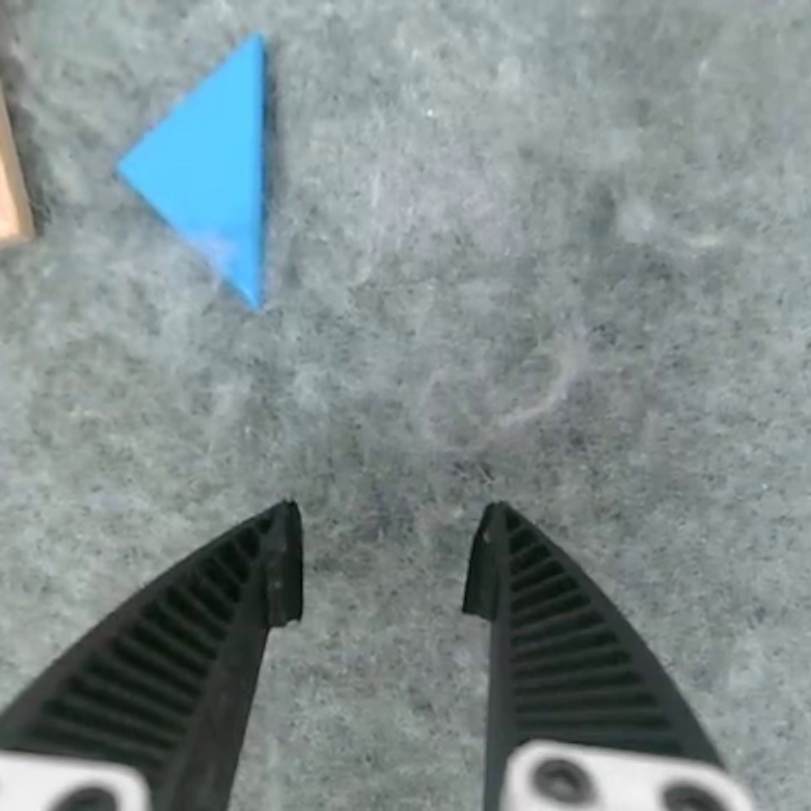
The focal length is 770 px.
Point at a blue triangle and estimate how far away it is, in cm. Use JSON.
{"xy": [193, 168], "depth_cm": 13.4}
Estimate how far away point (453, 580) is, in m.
0.149
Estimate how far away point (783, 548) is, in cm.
15.6
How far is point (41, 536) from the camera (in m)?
0.141
